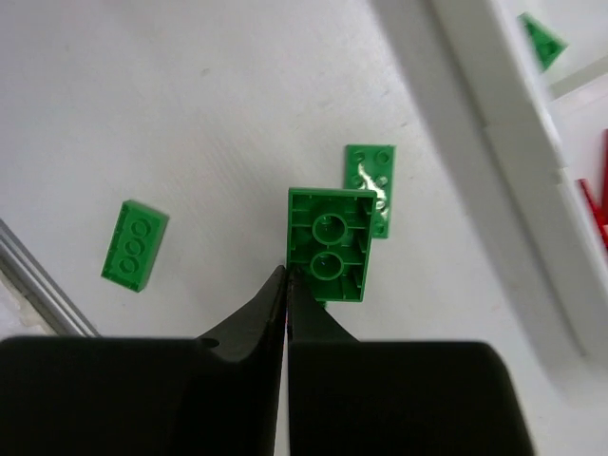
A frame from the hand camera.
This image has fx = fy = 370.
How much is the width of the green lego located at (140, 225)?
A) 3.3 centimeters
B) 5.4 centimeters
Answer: A
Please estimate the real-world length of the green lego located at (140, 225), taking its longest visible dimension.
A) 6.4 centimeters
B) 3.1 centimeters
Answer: A
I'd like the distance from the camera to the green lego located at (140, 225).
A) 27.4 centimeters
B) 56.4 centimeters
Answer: A
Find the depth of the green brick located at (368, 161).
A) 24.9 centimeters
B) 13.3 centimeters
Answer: A
